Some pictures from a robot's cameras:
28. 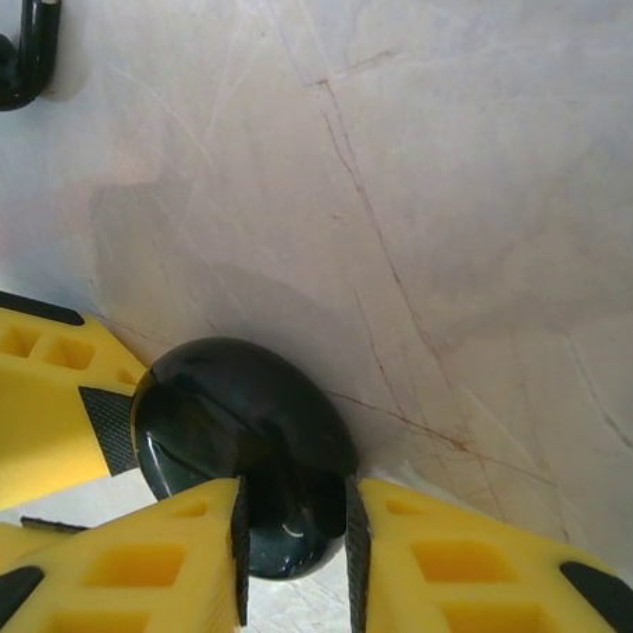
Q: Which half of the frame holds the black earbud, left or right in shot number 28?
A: Left
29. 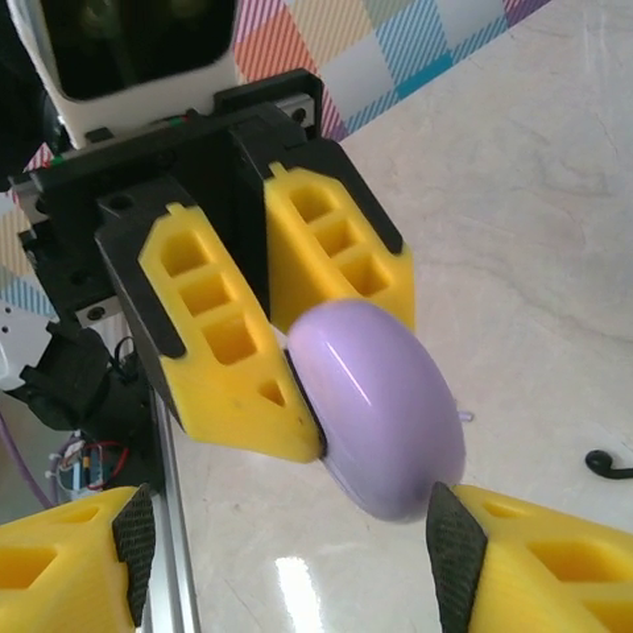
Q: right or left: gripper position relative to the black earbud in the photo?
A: Left
